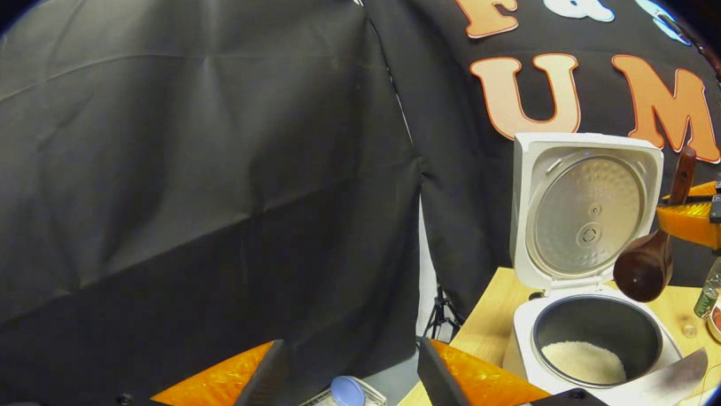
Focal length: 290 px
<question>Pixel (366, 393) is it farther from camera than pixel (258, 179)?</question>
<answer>Yep.</answer>
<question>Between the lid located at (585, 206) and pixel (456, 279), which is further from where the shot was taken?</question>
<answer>pixel (456, 279)</answer>
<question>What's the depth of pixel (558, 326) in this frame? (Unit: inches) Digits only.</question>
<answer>13</answer>
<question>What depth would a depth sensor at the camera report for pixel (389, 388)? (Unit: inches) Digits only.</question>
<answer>40</answer>
